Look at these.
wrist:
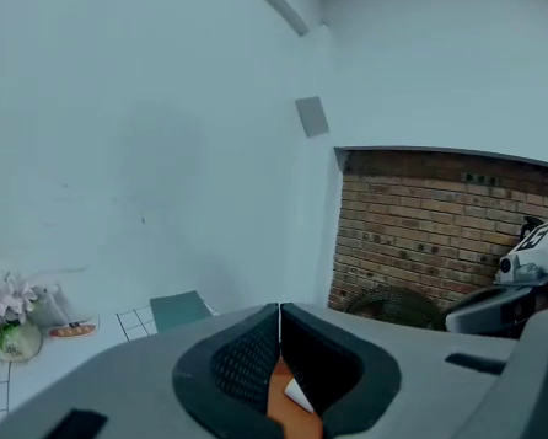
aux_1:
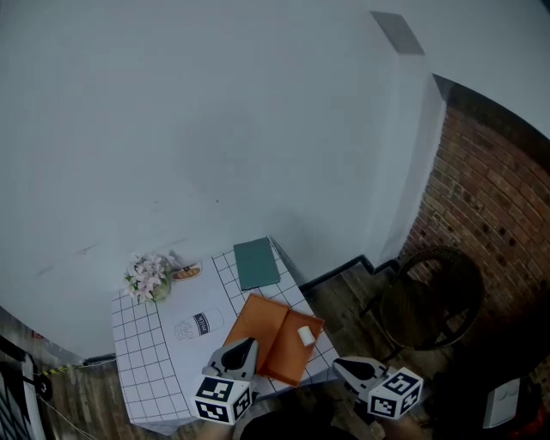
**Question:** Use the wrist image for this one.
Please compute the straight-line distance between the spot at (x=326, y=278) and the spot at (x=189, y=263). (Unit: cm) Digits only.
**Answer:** 90.0

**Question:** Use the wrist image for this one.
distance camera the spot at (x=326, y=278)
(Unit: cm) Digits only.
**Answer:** 118.7

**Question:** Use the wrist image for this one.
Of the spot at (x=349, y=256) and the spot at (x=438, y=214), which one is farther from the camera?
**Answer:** spot at (x=349, y=256)

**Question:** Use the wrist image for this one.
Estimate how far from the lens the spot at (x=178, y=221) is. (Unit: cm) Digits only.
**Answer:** 54.7

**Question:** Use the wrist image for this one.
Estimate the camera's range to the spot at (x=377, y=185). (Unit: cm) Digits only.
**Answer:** 100.8

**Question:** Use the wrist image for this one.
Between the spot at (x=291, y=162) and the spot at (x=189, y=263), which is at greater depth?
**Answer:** spot at (x=291, y=162)

